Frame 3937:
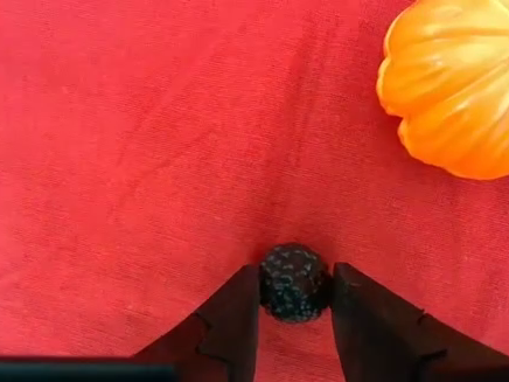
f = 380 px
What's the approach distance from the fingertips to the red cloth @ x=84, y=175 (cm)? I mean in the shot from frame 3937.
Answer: 1.5 centimeters
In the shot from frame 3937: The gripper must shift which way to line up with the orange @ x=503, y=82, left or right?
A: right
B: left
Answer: A
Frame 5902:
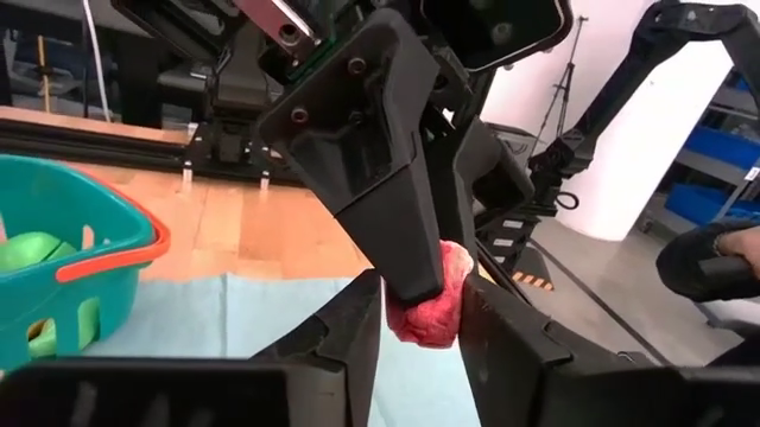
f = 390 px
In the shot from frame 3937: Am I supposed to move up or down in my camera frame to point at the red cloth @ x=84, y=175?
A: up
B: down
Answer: A
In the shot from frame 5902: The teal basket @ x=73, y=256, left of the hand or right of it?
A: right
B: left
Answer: B
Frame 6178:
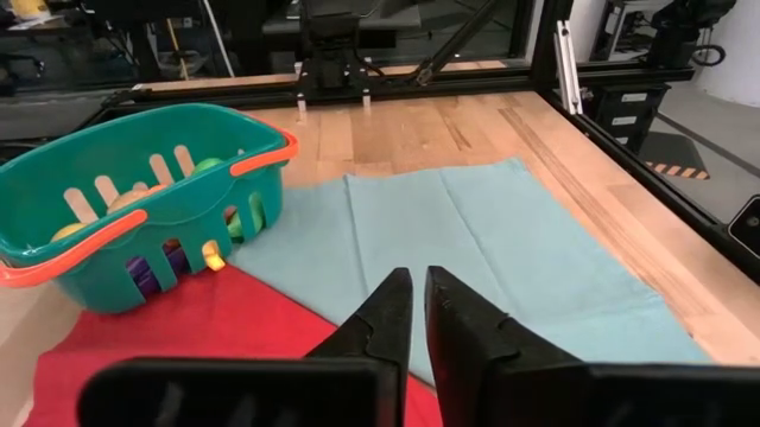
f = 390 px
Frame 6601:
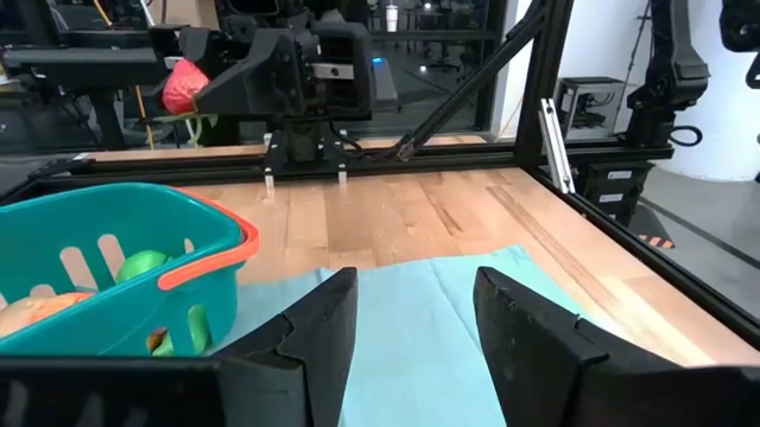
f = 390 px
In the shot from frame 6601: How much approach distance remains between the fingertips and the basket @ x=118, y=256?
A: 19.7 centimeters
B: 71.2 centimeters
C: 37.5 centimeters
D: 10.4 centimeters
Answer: A
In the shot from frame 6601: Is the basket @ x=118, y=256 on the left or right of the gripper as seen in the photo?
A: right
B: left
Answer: B
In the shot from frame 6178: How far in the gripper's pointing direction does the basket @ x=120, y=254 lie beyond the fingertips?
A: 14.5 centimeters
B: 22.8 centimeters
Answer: A
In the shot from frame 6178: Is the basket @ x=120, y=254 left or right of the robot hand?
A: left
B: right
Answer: A
